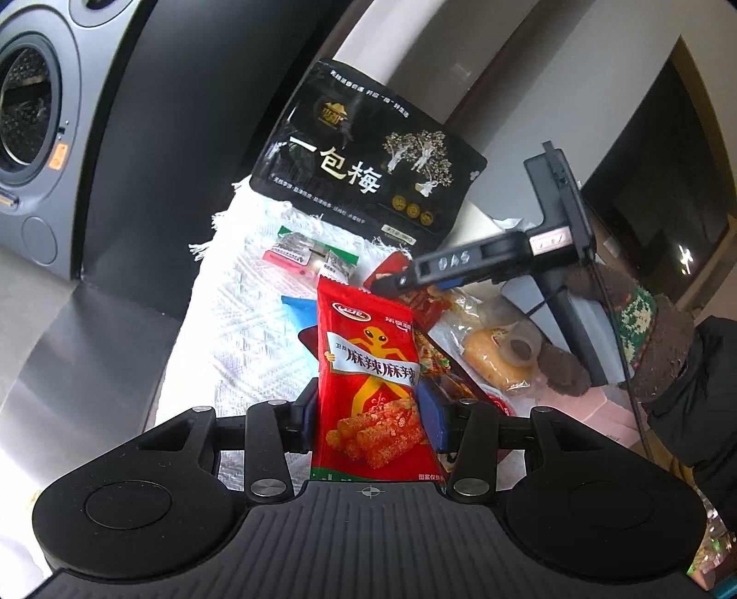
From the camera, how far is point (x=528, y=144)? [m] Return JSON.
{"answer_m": 1.009}

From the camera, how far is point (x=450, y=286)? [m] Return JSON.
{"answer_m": 0.250}

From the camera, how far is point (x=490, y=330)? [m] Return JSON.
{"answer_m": 0.290}

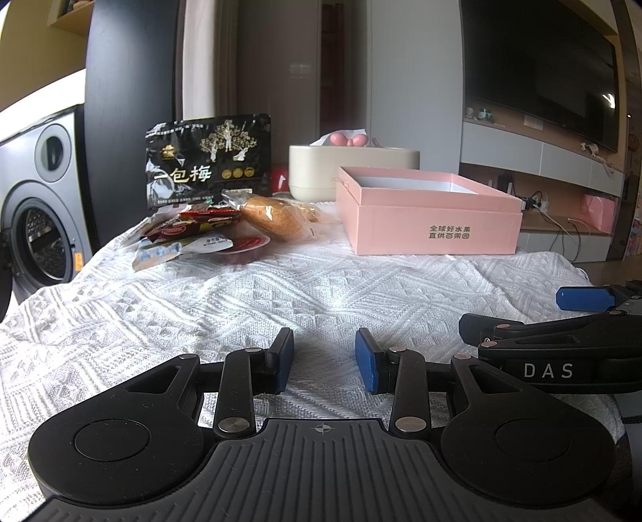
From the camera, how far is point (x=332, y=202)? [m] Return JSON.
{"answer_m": 0.488}

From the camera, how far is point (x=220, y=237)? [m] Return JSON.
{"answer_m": 0.253}

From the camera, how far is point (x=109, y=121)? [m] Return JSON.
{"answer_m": 0.606}

